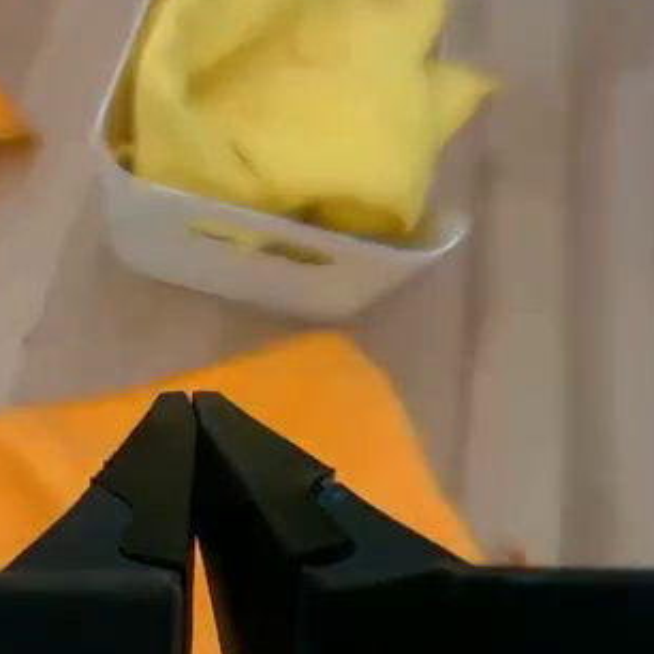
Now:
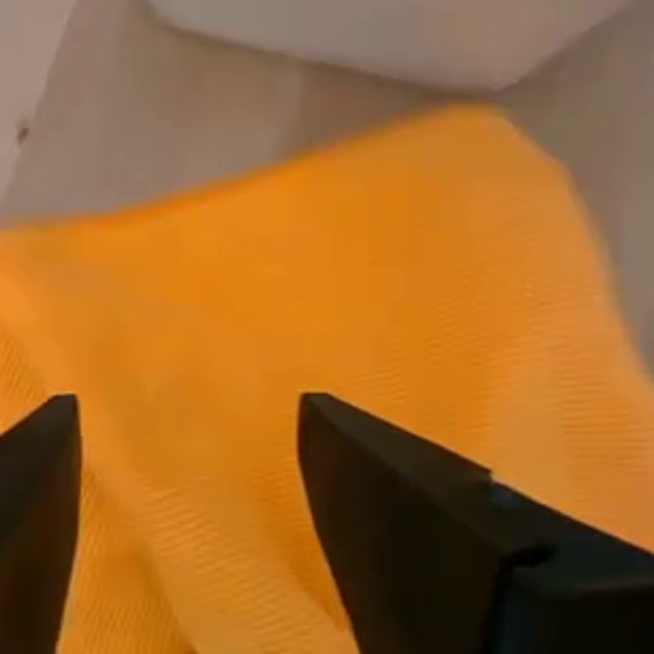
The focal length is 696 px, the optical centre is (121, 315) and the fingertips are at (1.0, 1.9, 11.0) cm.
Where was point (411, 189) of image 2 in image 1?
[296, 383]
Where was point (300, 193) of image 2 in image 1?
[226, 385]
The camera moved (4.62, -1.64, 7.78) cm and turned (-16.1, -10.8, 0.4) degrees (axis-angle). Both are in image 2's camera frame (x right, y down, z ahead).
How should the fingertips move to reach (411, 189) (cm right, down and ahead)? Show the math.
Same point in image 1: (296, 383)
Lens distortion: small
Without the rotation = (296, 383) rotated by (16.1, 10.8, -0.4) degrees = (448, 181)
Parallax in x = 448 - 411 = 37 px
Pixels from centre = 448 - 121 = 327 px
Depth = (focal length · move right - pixels from centre · move ahead) / parallax = (696 · 4.62 - 327 · 7.78) / 37 = (3215.52 - 2544.06) / 37 = 671.46 / 37 = 18.1 cm
Right of the camera = (x - centre x) · depth / focal length = (411 - 121) · 18.1 / 696 = 7.5 cm
Down from the camera = (y - centre y) · depth / focal length = (189 - 315) · 18.1 / 696 = -3.3 cm
Offset = (right, down, depth) - fingertips = (7.5, -3.3, 18.1) - (1.0, 1.9, 11.0) = (6.5, -5.2, 7.1) cm
Between the fingers? no
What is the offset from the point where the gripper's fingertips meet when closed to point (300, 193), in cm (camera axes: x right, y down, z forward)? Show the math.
Same point in image 1: (226, 385)
Lens distortion: small
Without the rotation = (226, 385) rotated by (16.1, 10.8, -0.4) degrees = (369, 185)
Parallax in x = 369 - 300 = 69 px
Pixels from centre = 369 - 121 = 248 px
Depth = (focal length · move right - pixels from centre · move ahead) / parallax = (696 · 4.62 - 248 · 7.78) / 69 = (3215.52 - 1929.44) / 69 = 1286.08 / 69 = 18.6 cm
Right of the camera = (x - centre x) · depth / focal length = (300 - 121) · 18.6 / 696 = 4.8 cm
Down from the camera = (y - centre y) · depth / focal length = (193 - 315) · 18.6 / 696 = -3.3 cm
Offset = (right, down, depth) - fingertips = (4.8, -3.3, 18.6) - (1.0, 1.9, 11.0) = (3.8, -5.2, 7.6) cm
Between the fingers? no
